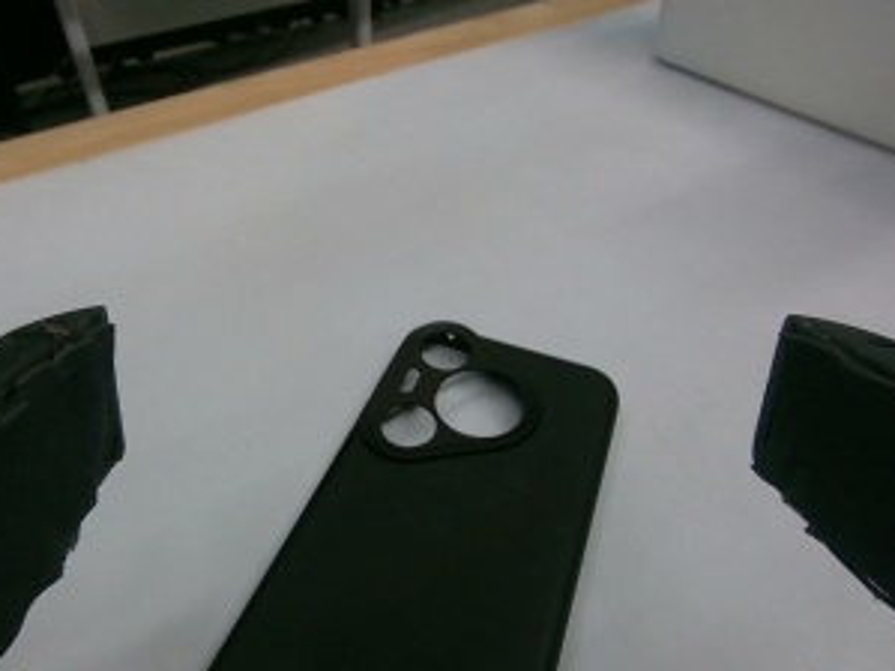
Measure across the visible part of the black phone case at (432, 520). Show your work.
Actual span ≈ 7.6 cm
Edge pixels: (316, 492), (581, 556)
Apparent span = √((581 − 316)² + (556 − 492)²) = 273 px
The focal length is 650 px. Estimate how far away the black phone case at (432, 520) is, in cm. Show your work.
Depth = focal length × actual span / apparent span = 650 × 7.6 / 273 = 18.1 cm
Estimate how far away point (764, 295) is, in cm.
26.6
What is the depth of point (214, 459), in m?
0.213
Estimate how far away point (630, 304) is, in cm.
26.3
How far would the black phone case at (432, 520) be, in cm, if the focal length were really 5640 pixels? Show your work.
Depth = focal length × actual span / apparent span = 5640 × 7.6 / 273 = 157.0 cm
